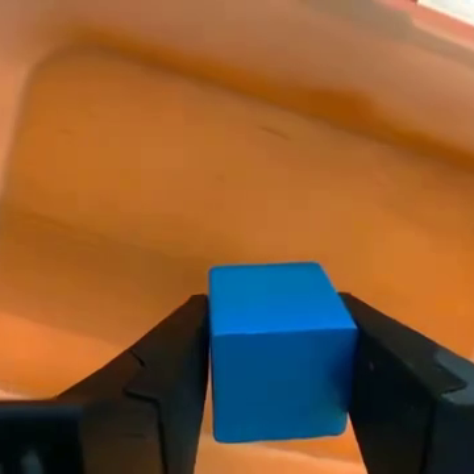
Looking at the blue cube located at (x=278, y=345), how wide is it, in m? 0.029 m.
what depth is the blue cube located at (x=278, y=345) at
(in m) 0.084 m.
